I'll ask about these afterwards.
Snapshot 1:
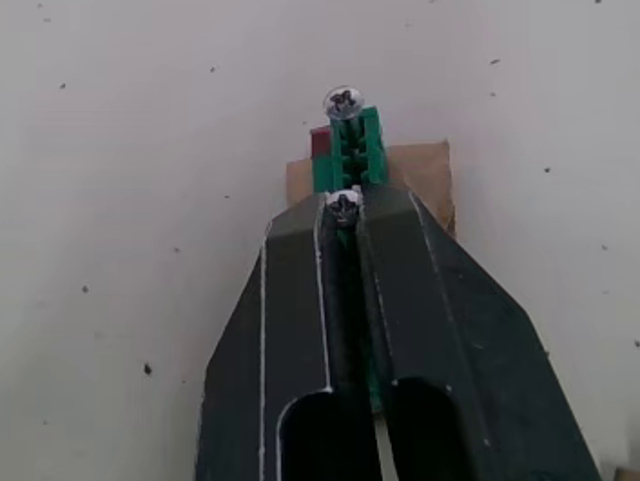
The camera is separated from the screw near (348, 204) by 9.3 centimeters.
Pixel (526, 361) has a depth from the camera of 6.7 centimeters.
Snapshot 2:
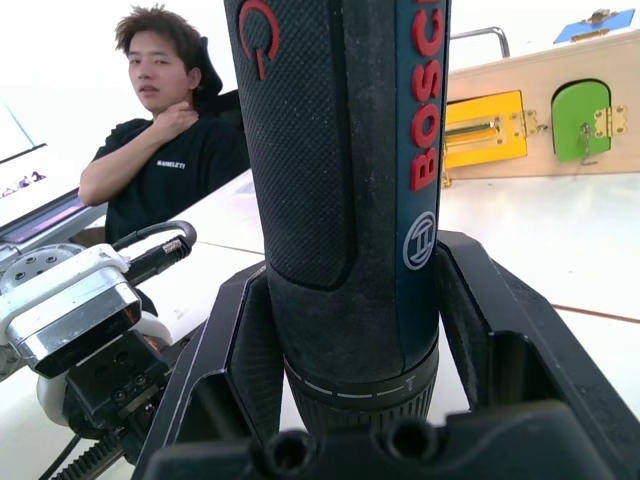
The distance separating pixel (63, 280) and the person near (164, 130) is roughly 85.5 centimeters.
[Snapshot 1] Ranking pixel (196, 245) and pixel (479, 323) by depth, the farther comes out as pixel (196, 245).
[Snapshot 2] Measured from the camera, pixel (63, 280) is 15.7 centimeters away.
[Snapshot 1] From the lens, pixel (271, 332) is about 7.2 centimeters away.
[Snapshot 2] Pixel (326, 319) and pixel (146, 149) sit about 97.1 centimeters from each other.
